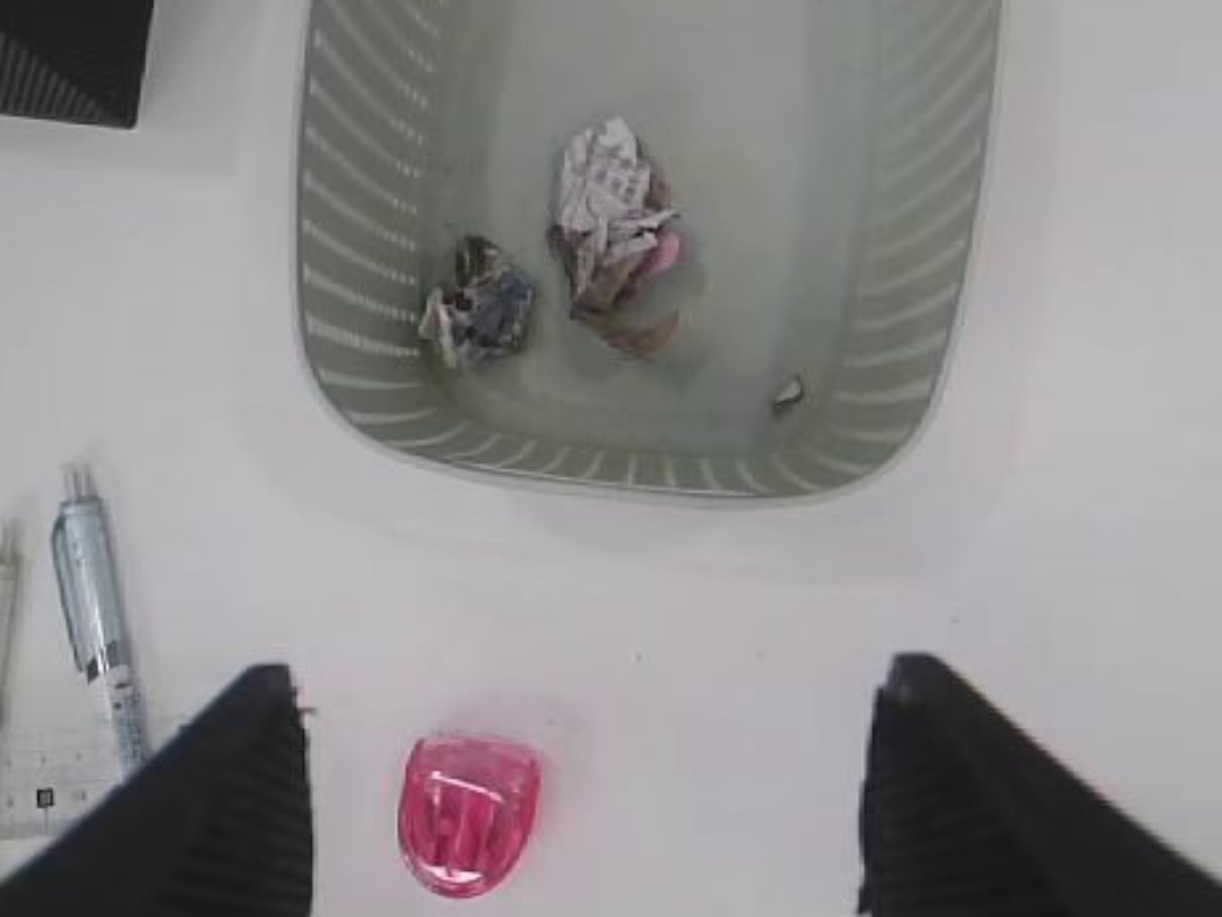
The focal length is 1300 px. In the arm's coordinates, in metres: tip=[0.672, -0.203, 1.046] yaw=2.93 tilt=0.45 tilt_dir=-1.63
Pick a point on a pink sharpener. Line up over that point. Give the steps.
Pink sharpener: at (467, 812)
Spot straight below the gripper: (628, 532)
Error right in the picture: about -0.044 m
Error up in the picture: about -0.075 m
Picture right, in the arm's axes = (cos(yaw), sin(yaw)) = (cos(2.93), sin(2.93)) = (-0.978, 0.210)
Picture up, in the arm's axes = (-sin(yaw), cos(yaw)) = (-0.210, -0.978)
Move = error right * picture right + error up * picture up = -0.044 * (-0.978, 0.210) + (-0.075) * (-0.210, -0.978) = (0.059, 0.064) m
Goal = tip + move = (0.672, -0.203) + (0.059, 0.064) = (0.731, -0.139) m
Distance to move = sqrt(0.059^2 + 0.064^2) = 0.087 m
Lined up to begin with (within 0.02 m)? 0.087 >= 0.02, so no
